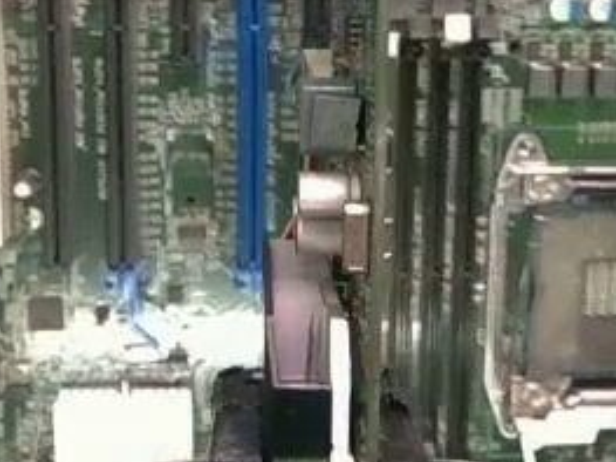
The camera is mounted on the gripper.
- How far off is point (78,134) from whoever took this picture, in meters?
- 0.285 m
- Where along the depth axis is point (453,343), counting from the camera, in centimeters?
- 31.2 cm
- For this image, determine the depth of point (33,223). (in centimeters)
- 29.1 cm
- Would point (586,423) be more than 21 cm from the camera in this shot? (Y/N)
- Y
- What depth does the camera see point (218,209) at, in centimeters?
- 29.6 cm
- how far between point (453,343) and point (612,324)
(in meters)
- 0.053 m
